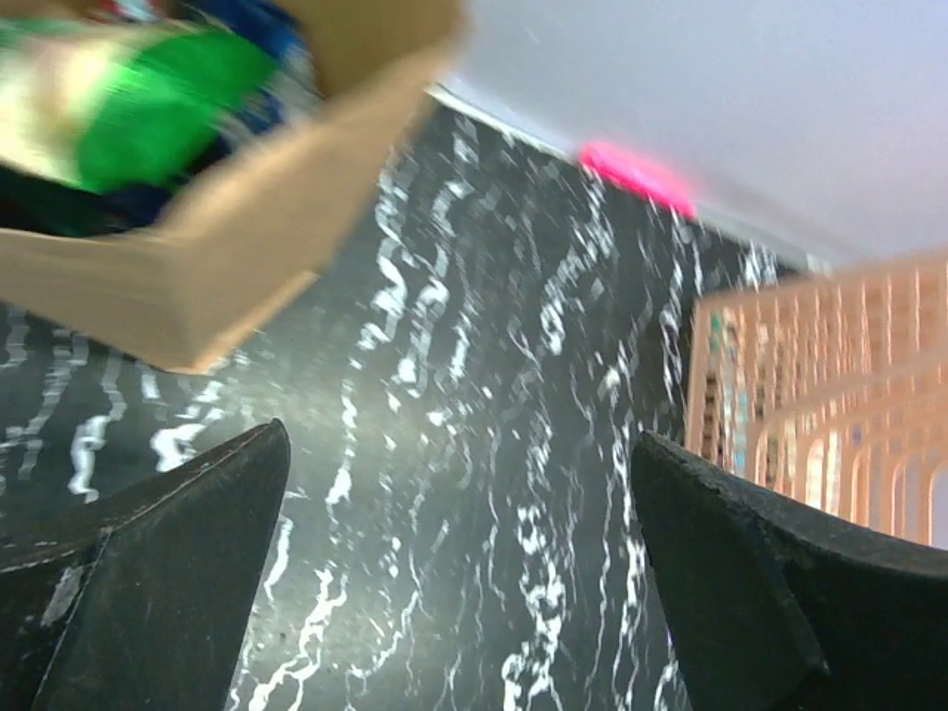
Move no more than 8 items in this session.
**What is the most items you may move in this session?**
8 items

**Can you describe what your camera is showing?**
Two dark gripper fingers are over a black surface with white marble-like veins, with an open cardboard box of packets at the upper left, a pale pink slotted basket on the right and a bright pink object by a pale wall at the back.

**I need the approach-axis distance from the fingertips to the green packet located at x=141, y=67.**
6.0 in.

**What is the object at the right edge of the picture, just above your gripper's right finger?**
It is a pale pink or peach plastic basket with slotted sides.

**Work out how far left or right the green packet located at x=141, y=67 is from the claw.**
Left 5.0 in.

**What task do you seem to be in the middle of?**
Possibly picking or sorting packaged items

